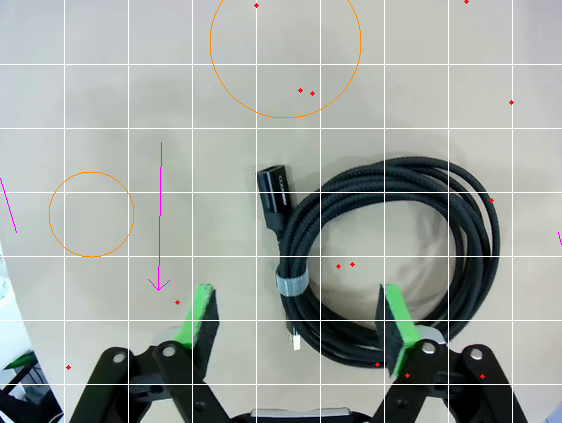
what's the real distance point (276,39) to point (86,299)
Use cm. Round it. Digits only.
24
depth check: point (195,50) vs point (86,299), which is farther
point (86,299)
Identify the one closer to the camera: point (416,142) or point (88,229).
point (416,142)
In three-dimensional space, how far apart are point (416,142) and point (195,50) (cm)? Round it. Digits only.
12
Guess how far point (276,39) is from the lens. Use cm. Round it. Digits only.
15
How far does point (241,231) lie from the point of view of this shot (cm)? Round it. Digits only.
18
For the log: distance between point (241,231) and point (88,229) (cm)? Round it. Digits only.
12
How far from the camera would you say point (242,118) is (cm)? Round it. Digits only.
16
